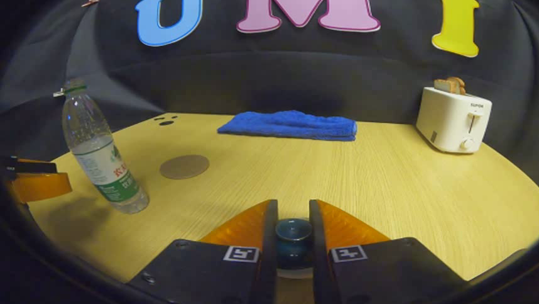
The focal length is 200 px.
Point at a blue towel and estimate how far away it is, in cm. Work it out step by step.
Position in the image: (289, 124)
Opposite edges: (230, 120), (356, 128)
Size in the image = √((356 − 230)² + (128 − 120)²) = 126 px
Actual size ≈ 37.0 cm
Distance = focal length × actual size / size in the image = 200 × 37.0 / 126 = 58.7 cm
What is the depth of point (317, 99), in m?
0.601
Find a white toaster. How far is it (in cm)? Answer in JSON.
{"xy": [455, 113], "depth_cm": 34.7}
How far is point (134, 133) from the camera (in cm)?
53.4
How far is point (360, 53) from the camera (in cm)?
50.2
